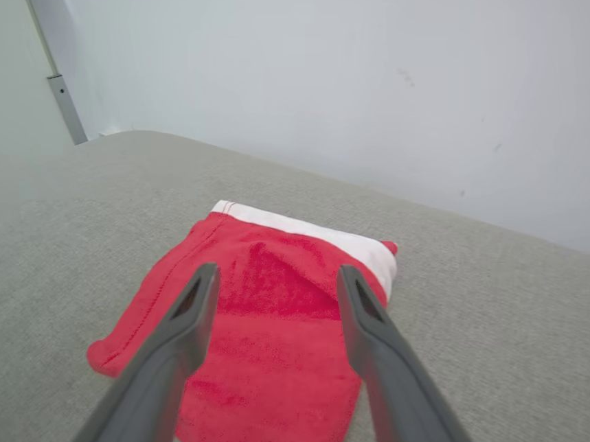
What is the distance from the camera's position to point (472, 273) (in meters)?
0.27

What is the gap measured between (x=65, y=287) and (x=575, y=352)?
1.201ft

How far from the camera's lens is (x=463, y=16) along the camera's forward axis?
17.89 inches

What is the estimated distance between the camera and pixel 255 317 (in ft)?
0.64

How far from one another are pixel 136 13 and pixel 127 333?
91.2 cm

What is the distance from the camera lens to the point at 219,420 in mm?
153

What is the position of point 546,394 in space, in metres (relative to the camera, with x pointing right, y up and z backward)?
(0.143, -0.099, -0.192)

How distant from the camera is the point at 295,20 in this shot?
0.59 meters

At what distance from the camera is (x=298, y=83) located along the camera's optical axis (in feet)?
2.13

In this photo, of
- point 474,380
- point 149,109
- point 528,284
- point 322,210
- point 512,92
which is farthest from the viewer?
point 149,109

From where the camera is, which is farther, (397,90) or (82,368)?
(397,90)

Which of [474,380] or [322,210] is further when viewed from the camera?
[322,210]

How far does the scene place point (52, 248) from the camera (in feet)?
0.98

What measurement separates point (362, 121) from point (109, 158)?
418 millimetres

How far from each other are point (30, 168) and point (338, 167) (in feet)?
1.71

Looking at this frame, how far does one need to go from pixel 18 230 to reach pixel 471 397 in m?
0.42

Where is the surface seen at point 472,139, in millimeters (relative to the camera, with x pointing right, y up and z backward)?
(268, 123, -523)

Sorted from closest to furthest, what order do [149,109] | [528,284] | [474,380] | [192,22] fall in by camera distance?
[474,380] < [528,284] < [192,22] < [149,109]

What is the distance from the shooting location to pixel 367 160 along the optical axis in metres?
0.65

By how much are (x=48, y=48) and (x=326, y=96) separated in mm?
931

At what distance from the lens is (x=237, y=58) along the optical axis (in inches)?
27.85

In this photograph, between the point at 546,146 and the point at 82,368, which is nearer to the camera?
the point at 82,368

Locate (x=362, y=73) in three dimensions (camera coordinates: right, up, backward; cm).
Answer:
(11.2, 24.5, -56.8)
